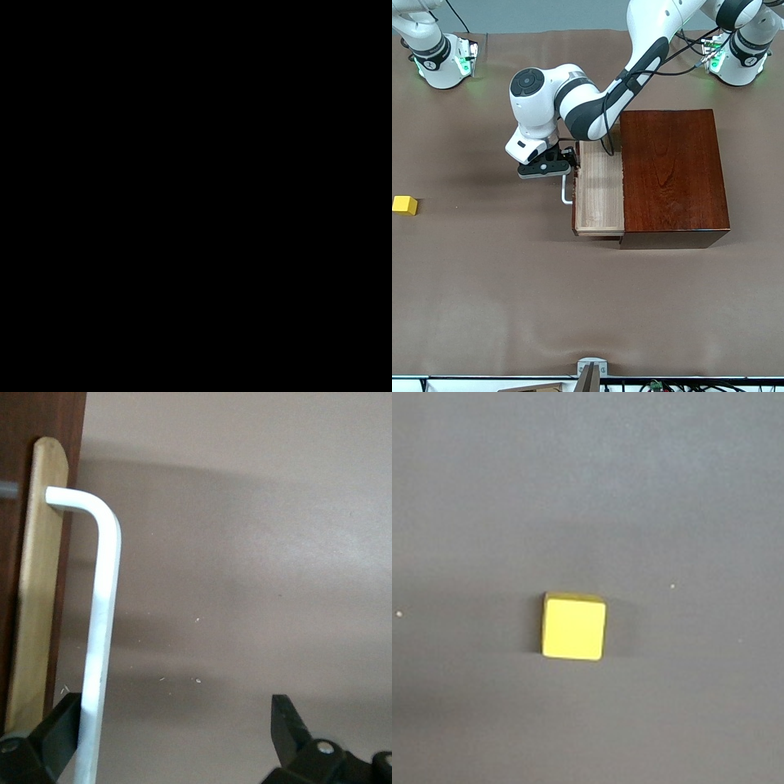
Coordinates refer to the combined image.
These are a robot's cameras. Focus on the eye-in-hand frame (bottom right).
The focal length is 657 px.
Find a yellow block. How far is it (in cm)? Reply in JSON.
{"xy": [575, 627], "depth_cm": 55.2}
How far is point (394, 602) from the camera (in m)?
0.589
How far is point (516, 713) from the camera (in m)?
0.618
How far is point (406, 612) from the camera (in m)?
0.592
